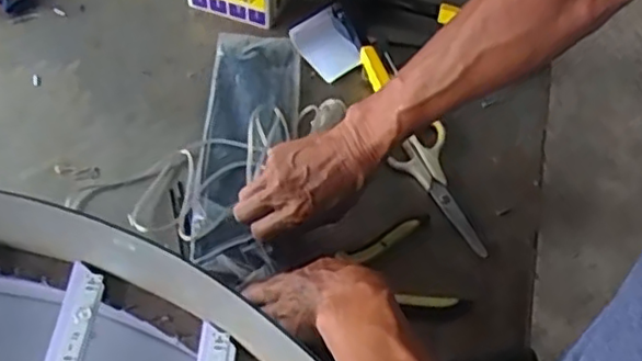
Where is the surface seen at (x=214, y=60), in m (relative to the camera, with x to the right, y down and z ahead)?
(-0.127, -0.143, 0.841)

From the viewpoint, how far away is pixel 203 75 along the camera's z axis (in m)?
0.832

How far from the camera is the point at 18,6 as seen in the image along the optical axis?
87.2 centimetres

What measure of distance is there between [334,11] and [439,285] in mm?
386

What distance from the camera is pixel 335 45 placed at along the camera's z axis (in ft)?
2.794

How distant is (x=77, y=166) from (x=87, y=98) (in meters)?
0.096

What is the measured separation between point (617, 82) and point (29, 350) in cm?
166.4

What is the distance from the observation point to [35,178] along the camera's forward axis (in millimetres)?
718

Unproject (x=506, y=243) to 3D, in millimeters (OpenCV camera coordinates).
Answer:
(182, 61, 697)

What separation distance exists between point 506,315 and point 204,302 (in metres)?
0.283

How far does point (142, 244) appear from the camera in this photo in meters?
0.505

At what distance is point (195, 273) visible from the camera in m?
0.497

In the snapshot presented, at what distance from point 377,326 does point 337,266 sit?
0.108 metres

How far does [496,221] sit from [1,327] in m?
0.478

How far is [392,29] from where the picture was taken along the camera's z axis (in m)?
0.872

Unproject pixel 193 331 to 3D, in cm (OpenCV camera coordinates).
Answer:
(-9.6, 11.4, 54.0)

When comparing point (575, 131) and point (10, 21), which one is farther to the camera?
point (575, 131)

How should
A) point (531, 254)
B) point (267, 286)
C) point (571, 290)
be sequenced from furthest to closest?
point (571, 290), point (531, 254), point (267, 286)

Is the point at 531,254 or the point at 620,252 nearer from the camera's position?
the point at 531,254

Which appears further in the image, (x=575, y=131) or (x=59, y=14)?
(x=575, y=131)

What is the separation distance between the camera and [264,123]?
0.776m

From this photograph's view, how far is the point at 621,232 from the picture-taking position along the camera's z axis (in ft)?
5.594

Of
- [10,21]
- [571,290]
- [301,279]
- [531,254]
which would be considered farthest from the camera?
[571,290]
